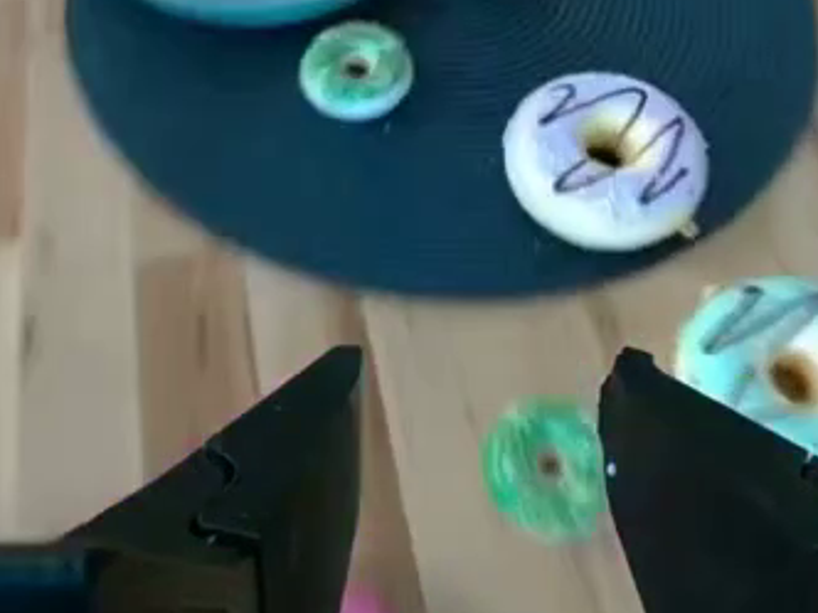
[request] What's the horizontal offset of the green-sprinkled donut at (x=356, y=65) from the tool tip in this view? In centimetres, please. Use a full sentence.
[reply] The left/right displacement of the green-sprinkled donut at (x=356, y=65) relative to the tool tip is 4.3 cm left.
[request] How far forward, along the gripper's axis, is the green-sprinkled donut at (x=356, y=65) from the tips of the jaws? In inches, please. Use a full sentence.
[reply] Depth-wise, along the approach, the green-sprinkled donut at (x=356, y=65) lies in front of the fingers by 11.2 in.
